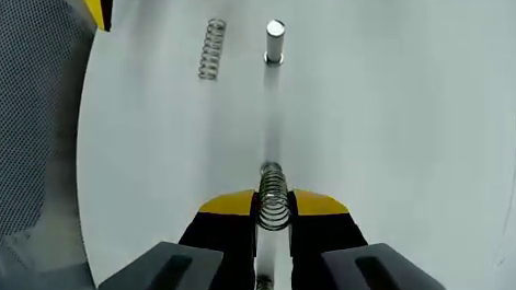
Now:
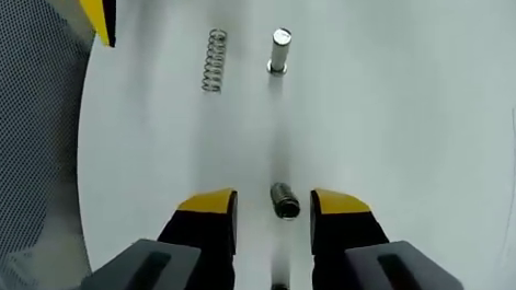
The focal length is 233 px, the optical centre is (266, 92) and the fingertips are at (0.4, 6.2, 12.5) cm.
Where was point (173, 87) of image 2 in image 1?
[171, 74]
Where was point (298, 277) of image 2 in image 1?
[282, 269]
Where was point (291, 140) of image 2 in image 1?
[285, 133]
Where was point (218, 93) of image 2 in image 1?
[214, 81]
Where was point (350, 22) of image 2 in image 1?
[350, 15]
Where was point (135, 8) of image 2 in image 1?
out of view
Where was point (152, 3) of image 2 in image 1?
out of view
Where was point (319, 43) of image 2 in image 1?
[316, 35]
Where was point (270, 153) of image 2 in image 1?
[263, 145]
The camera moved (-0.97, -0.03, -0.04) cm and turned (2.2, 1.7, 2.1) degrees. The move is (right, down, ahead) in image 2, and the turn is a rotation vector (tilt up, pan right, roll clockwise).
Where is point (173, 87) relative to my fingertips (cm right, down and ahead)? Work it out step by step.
In image 1: (171, 74)
Lens distortion: too large to triangulate
Depth ≈ 19.5 cm
Right of the camera ≈ -8.2 cm
Down from the camera ≈ -0.4 cm
From the fingertips = (right, down, depth) - fingertips = (-8.2, -0.4, 19.5) - (0.4, 6.2, 12.5) = (-8.6, -6.6, 7.0) cm
Is that point where the fingertips would close? no
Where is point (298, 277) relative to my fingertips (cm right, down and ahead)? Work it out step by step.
In image 1: (282, 269)
Lens distortion: too large to triangulate
Depth ≈ 15.5 cm
Right of the camera ≈ 2.8 cm
Down from the camera ≈ 16.3 cm
From the fingertips = (right, down, depth) - fingertips = (2.8, 16.3, 15.5) - (0.4, 6.2, 12.5) = (2.4, 10.1, 3.0) cm
Is that point where the fingertips would close? no
